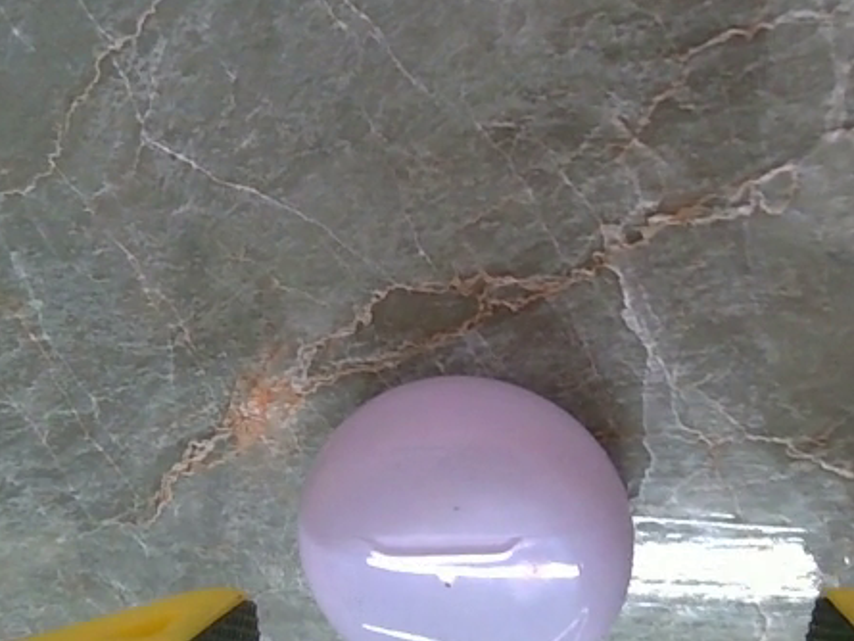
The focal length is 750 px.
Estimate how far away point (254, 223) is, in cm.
11.2
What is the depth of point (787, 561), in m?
0.117
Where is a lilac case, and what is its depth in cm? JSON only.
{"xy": [467, 534], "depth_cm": 10.1}
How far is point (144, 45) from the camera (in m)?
0.106
